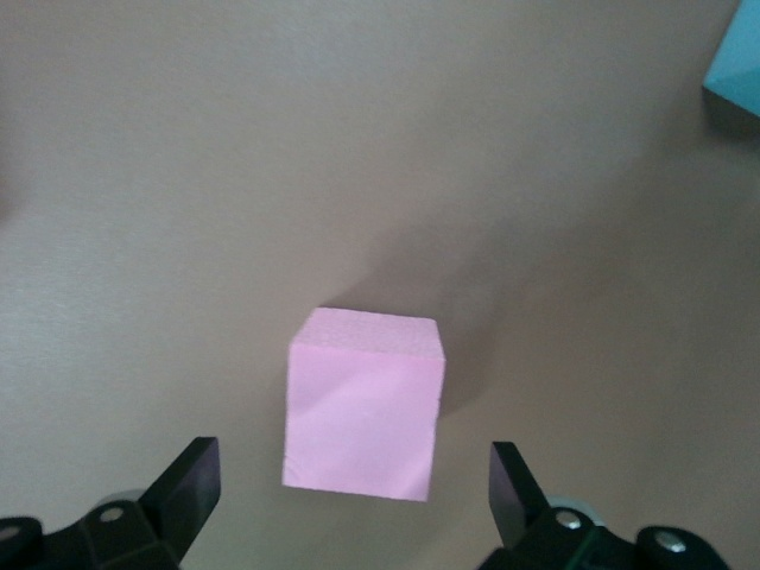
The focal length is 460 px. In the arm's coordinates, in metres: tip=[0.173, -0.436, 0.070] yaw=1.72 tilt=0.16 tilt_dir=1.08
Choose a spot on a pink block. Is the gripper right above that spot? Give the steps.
Pink block: at (365, 371)
Spot straight below the gripper: (352, 442)
Error right in the image ≈ 0.005 m
Error up in the image ≈ 0.030 m
Image right, in the arm's axes = (cos(yaw), sin(yaw)) = (cos(1.72), sin(1.72)) = (-0.149, 0.989)
Image up, in the arm's axes = (-sin(yaw), cos(yaw)) = (-0.989, -0.149)
Move = error right × image right + error up × image up = 0.005 × (-0.149, 0.989) + 0.030 × (-0.989, -0.149) = (-0.030, 0.000) m
Target = tip + move = (0.173, -0.436) + (-0.030, 0.000) = (0.143, -0.436) m
Length of the move = √((-0.030)² + 0.000²) = 0.030 m
Lined up (within 0.02 m)? 0.030 ≥ 0.02, so no
